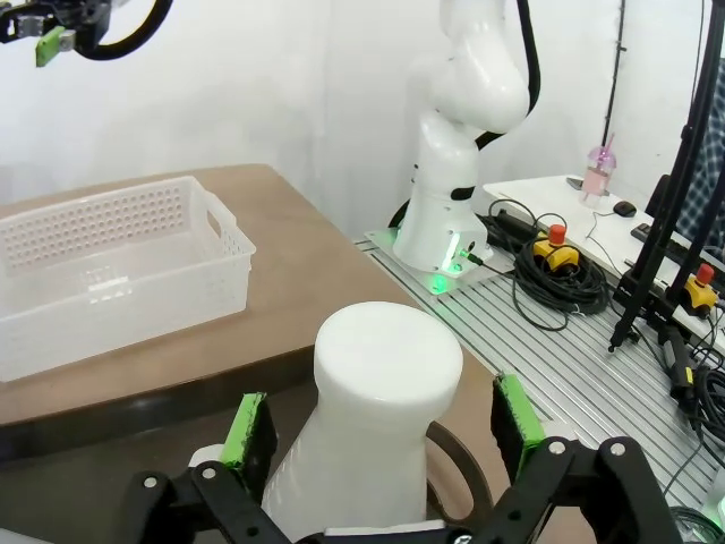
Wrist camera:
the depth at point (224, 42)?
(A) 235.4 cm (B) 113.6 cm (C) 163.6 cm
(B)
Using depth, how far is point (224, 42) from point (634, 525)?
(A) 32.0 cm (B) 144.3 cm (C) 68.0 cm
(B)
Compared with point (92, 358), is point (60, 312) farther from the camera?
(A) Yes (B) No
(B)
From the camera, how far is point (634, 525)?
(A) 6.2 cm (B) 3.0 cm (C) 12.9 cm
(A)
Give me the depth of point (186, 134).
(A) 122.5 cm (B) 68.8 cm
(A)
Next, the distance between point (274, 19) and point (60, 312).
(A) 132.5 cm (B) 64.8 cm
(A)
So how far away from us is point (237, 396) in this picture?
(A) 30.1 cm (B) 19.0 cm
(A)
